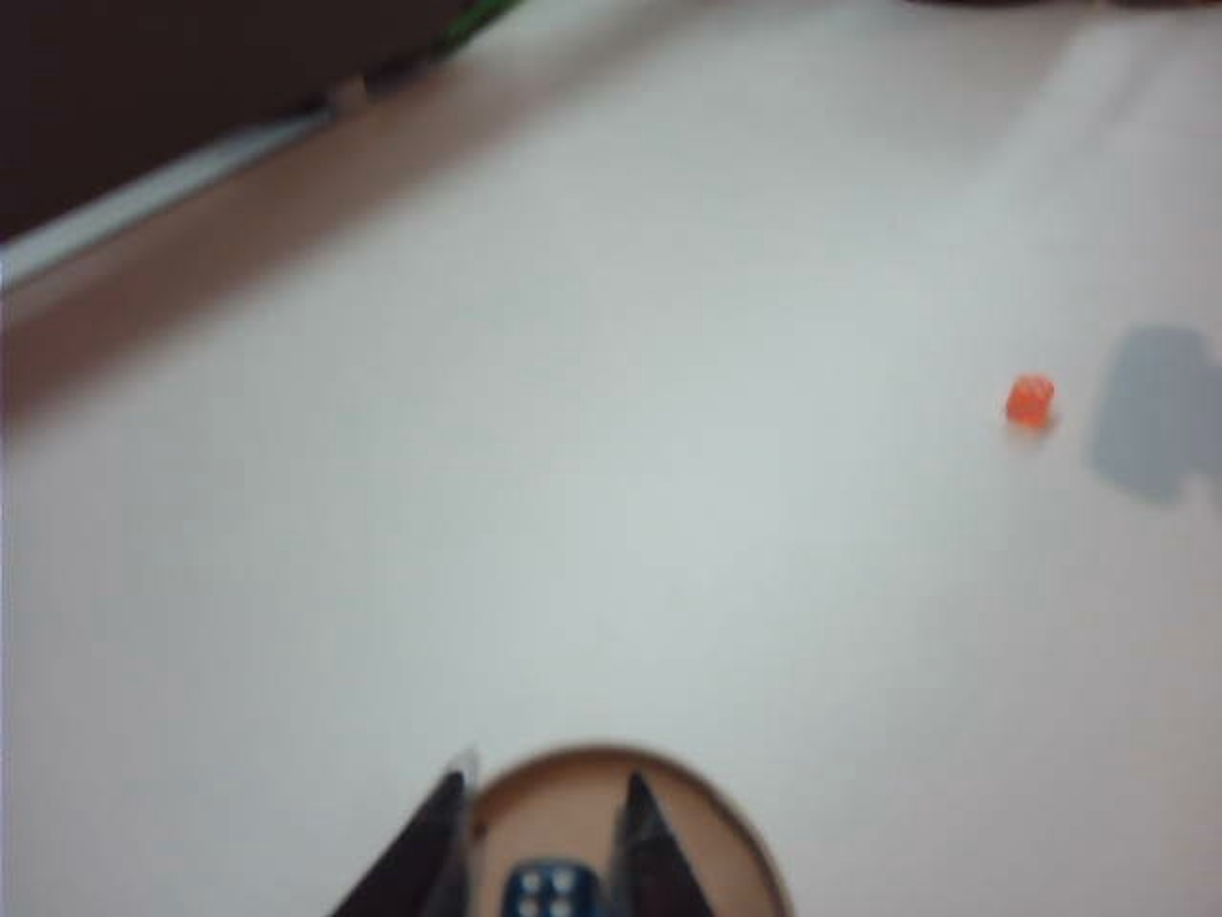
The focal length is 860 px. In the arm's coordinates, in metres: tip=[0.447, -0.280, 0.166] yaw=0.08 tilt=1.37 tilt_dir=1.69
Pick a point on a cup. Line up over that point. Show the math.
Cup: at (716, 818)
Going straight down, the gripper lands at: (579, 885)
Gap right in the image ≈ 0.017 m
Gap up in the image ≈ 0.012 m
Image right, in the arm's axes = (cos(yaw), sin(yaw)) = (cos(0.08), sin(0.08)) = (0.997, 0.080)
Image up, in the arm's axes = (-sin(yaw), cos(yaw)) = (-0.080, 0.997)
Move = gap right × image right + gap up × image up = 0.017 × (0.997, 0.080) + 0.012 × (-0.080, 0.997) = (0.016, 0.013) m
Target = tip + move = (0.447, -0.280) + (0.016, 0.013) = (0.463, -0.267) m
Length of the move = √(0.016² + 0.013²) = 0.021 m
Lined up before the move (within 0.02 m)? 0.021 ≥ 0.02, so no
